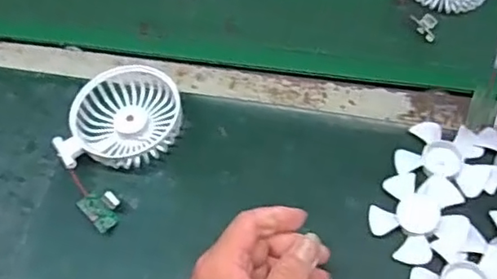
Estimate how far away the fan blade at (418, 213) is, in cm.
45.2
